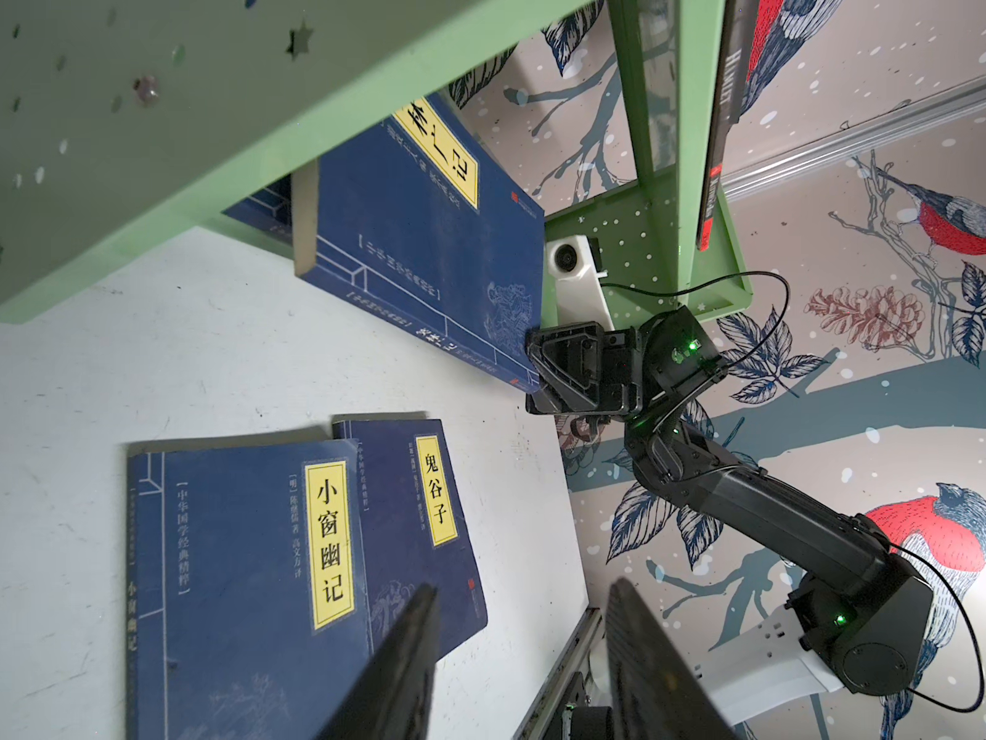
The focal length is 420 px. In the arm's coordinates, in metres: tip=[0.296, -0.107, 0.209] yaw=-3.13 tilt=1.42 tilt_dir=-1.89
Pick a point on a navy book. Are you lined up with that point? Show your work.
Navy book: at (247, 599)
Spot straight below the gripper: (31, 674)
Gap right in the image ~ 0.067 m
Gap up in the image ~ 0.038 m
Image right, in the arm's axes = (cos(yaw), sin(yaw)) = (cos(-3.13), sin(-3.13)) = (-1.000, -0.012)
Image up, in the arm's axes = (-sin(yaw), cos(yaw)) = (0.012, -1.000)
Move = gap right * image right + gap up * image up = 0.067 * (-1.000, -0.012) + 0.038 * (0.012, -1.000) = (-0.067, -0.039) m
Goal = tip + move = (0.296, -0.107) + (-0.067, -0.039) = (0.229, -0.146) m
Distance to move = sqrt((-0.067)**2 + (-0.039)**2) = 0.078 m
Lined up (within 0.02 m)? 0.078 >= 0.02, so no
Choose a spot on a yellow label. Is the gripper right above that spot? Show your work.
Yellow label: at (440, 515)
Spot straight below the gripper: (31, 674)
Gap right in the image ~ 0.212 m
Gap up in the image ~ 0.137 m
Image right, in the arm's axes = (cos(yaw), sin(yaw)) = (cos(-3.13), sin(-3.13)) = (-1.000, -0.012)
Image up, in the arm's axes = (-sin(yaw), cos(yaw)) = (0.012, -1.000)
Move = gap right * image right + gap up * image up = 0.212 * (-1.000, -0.012) + 0.137 * (0.012, -1.000) = (-0.210, -0.140) m
Goal = tip + move = (0.296, -0.107) + (-0.210, -0.140) = (0.086, -0.247) m
Distance to move = sqrt((-0.210)**2 + (-0.140)**2) = 0.252 m
Lined up (within 0.02 m)? 0.252 >= 0.02, so no
